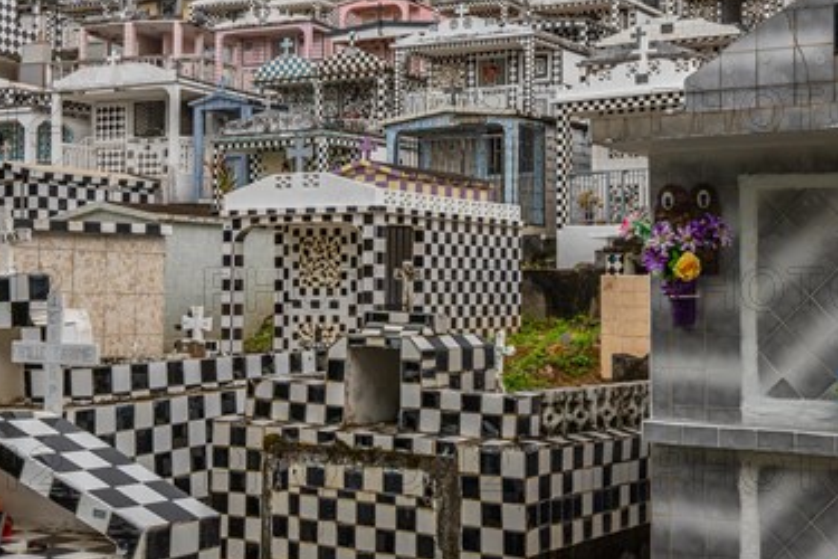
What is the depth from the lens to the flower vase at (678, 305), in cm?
916.4
